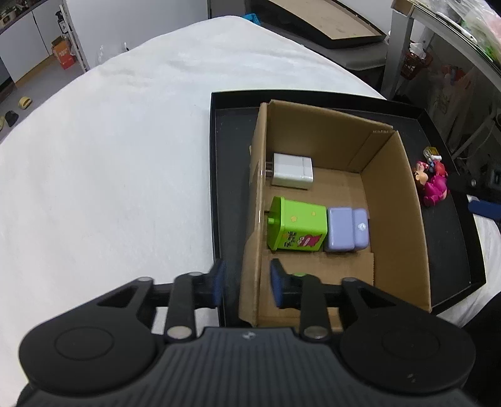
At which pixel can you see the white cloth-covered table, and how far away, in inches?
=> (109,157), 11.5 inches
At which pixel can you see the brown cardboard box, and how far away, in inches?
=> (398,219), 7.7 inches
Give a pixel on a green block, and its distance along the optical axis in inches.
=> (296,229), 7.9 inches
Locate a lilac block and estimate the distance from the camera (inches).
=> (346,230), 8.3 inches
